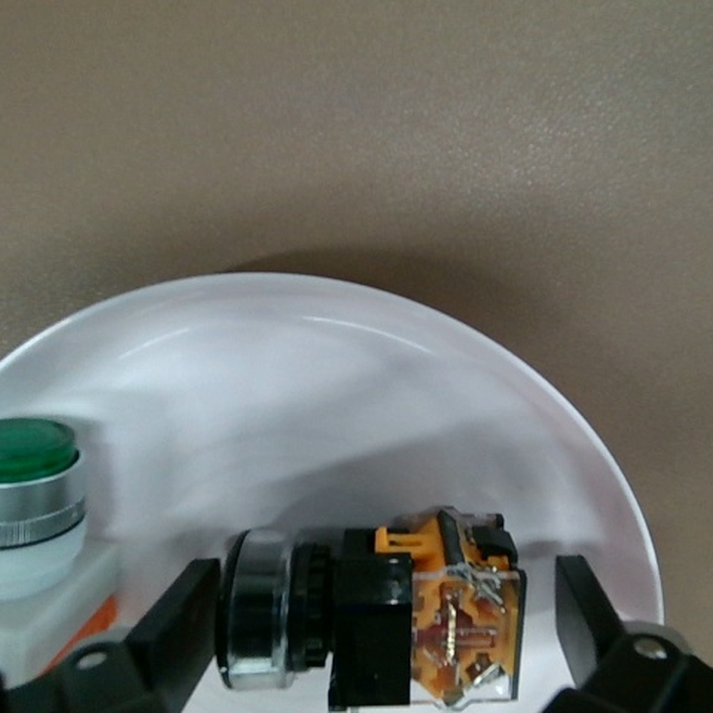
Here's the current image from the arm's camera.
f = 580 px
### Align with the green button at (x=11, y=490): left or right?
left

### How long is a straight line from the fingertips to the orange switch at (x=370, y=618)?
about 37 mm

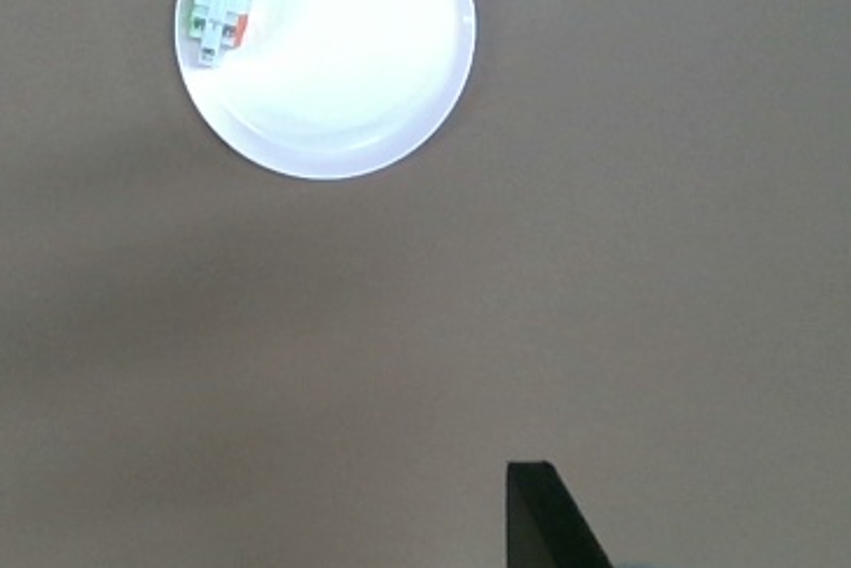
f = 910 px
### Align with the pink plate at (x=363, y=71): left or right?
right

